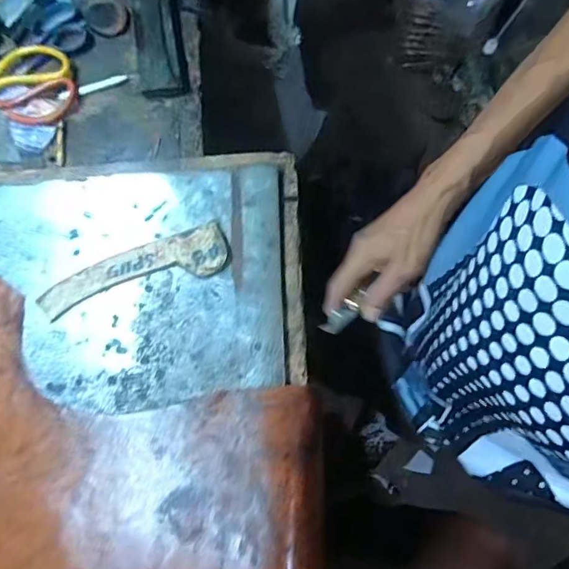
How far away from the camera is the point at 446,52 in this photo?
5.071 feet

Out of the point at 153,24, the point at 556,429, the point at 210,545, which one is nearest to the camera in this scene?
the point at 556,429

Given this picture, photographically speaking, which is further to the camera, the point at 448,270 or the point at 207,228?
the point at 207,228

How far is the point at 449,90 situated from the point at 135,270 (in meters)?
1.45

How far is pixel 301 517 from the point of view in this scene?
0.45 meters

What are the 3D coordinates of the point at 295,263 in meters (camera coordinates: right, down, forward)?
(0.011, -0.021, 0.523)

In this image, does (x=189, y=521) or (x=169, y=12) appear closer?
(x=189, y=521)

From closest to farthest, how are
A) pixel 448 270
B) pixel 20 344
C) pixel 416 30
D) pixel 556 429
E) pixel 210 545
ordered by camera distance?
pixel 556 429, pixel 448 270, pixel 210 545, pixel 20 344, pixel 416 30

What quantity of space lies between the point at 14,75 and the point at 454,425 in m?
0.65

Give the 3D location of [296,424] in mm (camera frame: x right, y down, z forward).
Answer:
(12, 147, 477)

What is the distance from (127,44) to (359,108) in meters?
1.13

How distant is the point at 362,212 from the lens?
1564 mm

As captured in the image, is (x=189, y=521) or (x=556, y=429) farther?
(x=189, y=521)

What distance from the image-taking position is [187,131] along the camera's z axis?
1.977ft

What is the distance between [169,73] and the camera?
60.5cm

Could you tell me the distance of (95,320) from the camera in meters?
0.51

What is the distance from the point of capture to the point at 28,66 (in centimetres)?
61.3

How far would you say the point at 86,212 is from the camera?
54.6 centimetres

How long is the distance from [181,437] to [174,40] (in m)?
0.49

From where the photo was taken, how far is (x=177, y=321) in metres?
0.51

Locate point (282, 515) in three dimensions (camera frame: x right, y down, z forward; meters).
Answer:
(-0.002, 0.230, 0.447)

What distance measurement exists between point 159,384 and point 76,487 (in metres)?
0.13

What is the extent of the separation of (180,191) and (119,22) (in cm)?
26.4
